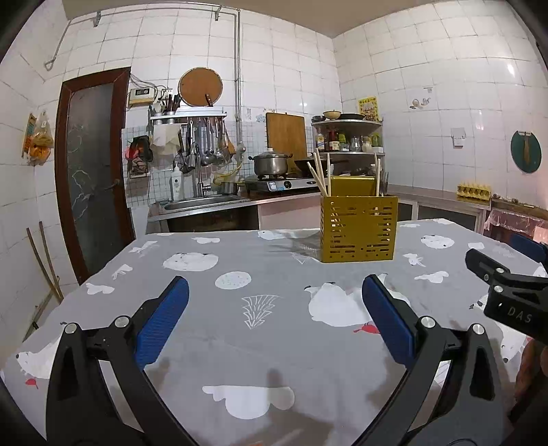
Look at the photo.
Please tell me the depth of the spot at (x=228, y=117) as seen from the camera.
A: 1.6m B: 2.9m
A
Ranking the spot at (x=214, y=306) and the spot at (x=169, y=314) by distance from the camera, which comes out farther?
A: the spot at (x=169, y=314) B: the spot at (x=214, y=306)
B
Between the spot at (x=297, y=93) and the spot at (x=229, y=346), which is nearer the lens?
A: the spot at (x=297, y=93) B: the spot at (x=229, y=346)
B
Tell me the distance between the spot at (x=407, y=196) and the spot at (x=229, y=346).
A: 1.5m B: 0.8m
A
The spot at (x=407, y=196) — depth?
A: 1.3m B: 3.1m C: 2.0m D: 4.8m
A
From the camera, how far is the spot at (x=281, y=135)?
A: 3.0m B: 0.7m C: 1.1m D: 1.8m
D
